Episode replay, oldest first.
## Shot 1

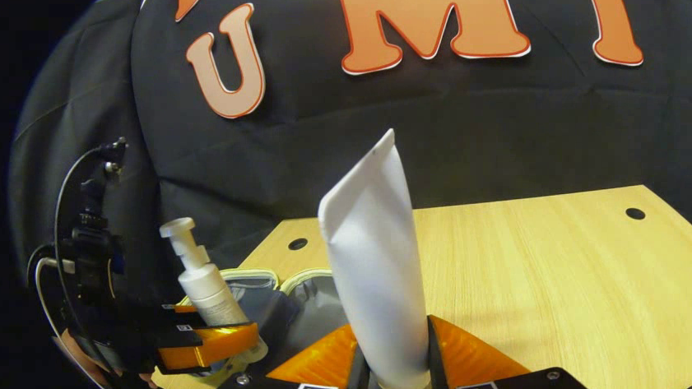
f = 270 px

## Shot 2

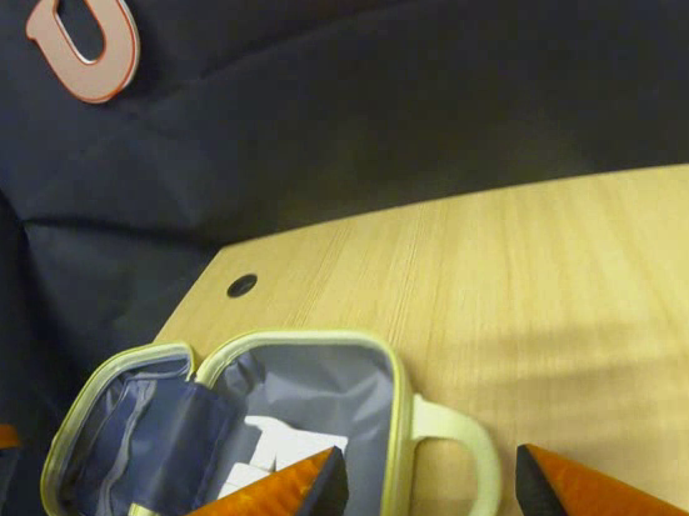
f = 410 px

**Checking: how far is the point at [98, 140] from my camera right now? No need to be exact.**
~463 mm.

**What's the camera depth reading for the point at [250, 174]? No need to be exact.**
~540 mm.

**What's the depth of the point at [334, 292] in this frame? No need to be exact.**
~456 mm.

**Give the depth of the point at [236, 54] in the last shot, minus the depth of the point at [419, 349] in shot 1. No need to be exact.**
309 mm.

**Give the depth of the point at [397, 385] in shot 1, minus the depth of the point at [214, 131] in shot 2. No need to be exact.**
-399 mm.

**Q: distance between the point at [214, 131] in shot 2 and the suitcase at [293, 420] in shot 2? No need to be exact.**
~414 mm.

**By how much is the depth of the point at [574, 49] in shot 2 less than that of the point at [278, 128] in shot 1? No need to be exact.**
259 mm.

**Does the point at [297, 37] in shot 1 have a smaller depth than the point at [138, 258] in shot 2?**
Yes.

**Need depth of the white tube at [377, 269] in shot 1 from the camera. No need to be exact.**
~84 mm.

